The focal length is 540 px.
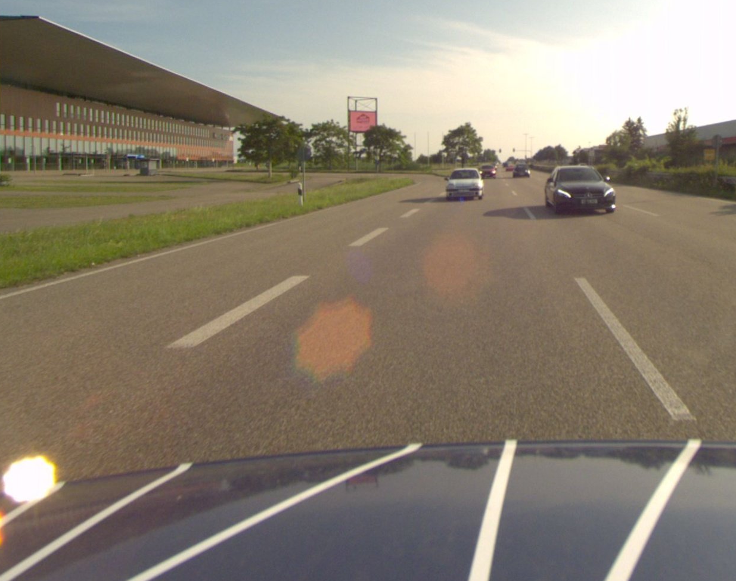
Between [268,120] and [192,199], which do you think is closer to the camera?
[192,199]

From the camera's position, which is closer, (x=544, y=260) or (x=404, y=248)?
(x=544, y=260)

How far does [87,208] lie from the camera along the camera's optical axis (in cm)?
3441

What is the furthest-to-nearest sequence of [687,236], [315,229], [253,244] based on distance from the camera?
[315,229] > [253,244] > [687,236]

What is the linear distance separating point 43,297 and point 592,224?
10973 millimetres

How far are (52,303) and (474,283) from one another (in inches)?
221

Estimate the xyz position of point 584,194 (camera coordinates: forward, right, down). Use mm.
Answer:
(16413, 7024, -2916)

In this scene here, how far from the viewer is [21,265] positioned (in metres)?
12.4

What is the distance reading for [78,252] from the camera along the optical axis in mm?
12698

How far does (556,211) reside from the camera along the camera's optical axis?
17309 mm

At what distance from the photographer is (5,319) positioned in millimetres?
8043

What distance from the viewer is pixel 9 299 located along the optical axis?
30.2 ft

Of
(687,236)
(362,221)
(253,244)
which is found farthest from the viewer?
(362,221)

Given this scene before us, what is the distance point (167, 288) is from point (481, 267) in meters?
4.63

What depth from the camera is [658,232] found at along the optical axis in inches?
446

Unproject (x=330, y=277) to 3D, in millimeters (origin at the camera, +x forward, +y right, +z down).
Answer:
(8919, -474, -216)

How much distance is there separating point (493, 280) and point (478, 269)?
3.01 ft

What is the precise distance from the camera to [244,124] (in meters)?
74.6

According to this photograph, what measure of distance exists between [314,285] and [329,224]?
8.63 metres

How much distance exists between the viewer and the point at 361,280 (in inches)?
338

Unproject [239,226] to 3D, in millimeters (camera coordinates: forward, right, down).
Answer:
(16006, -3241, -1821)

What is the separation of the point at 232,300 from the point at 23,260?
6774 mm

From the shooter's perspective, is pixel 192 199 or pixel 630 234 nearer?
pixel 630 234
